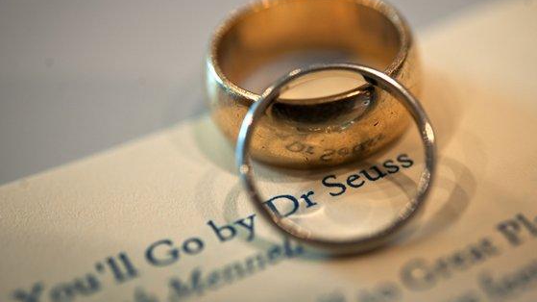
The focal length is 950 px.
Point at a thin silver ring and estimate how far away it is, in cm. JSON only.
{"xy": [303, 233], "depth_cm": 9.0}
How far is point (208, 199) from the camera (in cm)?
9.7
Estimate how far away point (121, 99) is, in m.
0.11
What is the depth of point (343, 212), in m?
0.09
